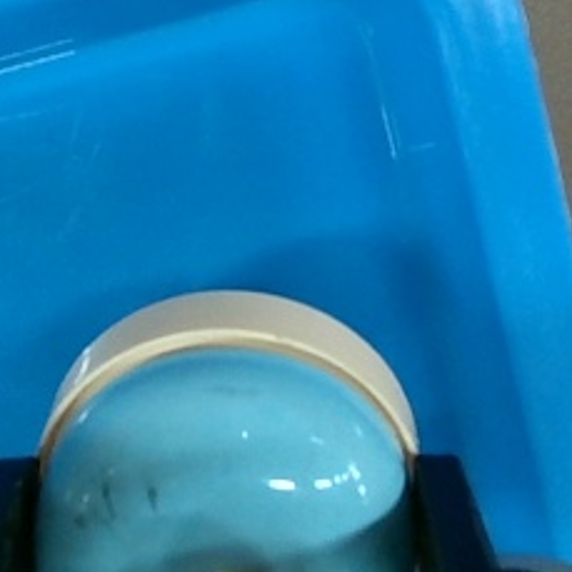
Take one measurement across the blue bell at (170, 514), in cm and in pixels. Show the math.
True span ~ 5.4 cm
Endpoints: (38, 512), (413, 519)
Apparent span = sqrt((413 - 38)**2 + (519 - 512)**2) = 375 px
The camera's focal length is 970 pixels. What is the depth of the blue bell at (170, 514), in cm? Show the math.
Depth = focal length * true span / apparent span = 970 * 5.4 / 375 = 14.0 cm
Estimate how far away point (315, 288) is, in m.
0.191
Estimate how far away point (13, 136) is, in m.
0.189
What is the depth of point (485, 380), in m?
0.176
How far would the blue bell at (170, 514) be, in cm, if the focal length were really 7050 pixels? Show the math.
Depth = focal length * true span / apparent span = 7050 * 5.4 / 375 = 101.5 cm
